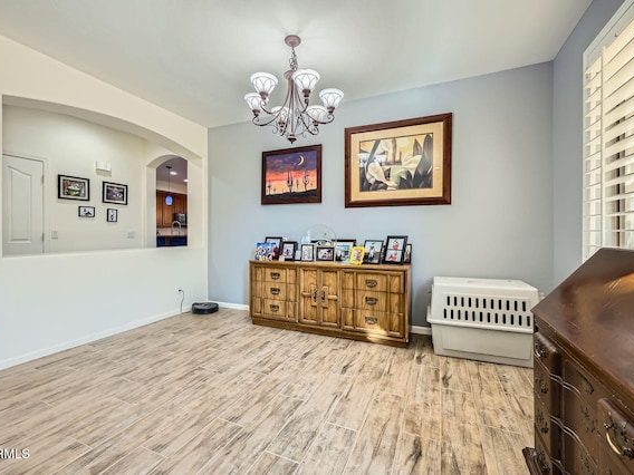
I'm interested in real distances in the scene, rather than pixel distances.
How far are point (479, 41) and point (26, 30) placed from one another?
373 cm

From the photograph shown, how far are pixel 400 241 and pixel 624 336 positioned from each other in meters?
2.47

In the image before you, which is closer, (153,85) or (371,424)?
(371,424)

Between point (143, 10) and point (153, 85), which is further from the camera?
point (153, 85)

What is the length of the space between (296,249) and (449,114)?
2323 millimetres

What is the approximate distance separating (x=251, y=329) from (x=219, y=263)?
1429 mm

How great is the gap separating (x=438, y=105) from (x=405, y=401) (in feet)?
9.62

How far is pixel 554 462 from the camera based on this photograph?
1.15 meters

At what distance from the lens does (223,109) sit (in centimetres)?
385

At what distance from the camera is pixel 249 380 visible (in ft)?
7.51

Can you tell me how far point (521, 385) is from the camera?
2.28 metres

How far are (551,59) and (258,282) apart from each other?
149 inches

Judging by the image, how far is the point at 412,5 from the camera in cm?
210

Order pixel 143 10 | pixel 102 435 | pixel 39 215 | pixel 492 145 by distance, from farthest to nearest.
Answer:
pixel 39 215 > pixel 492 145 > pixel 143 10 > pixel 102 435

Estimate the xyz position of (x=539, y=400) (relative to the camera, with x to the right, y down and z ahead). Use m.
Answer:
(0.98, 0.72, 1.33)

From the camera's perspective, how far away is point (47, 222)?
12.9 feet

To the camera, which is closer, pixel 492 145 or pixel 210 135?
pixel 492 145

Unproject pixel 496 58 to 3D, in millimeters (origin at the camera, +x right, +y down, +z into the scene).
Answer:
(1665, -1670, 2801)

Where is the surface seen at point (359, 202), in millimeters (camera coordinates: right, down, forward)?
(512, -424, 3571)

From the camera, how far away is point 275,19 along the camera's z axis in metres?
2.20

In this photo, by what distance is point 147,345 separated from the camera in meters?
2.96

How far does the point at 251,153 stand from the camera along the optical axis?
423 cm

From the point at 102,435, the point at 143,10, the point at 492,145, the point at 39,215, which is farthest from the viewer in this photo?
the point at 39,215
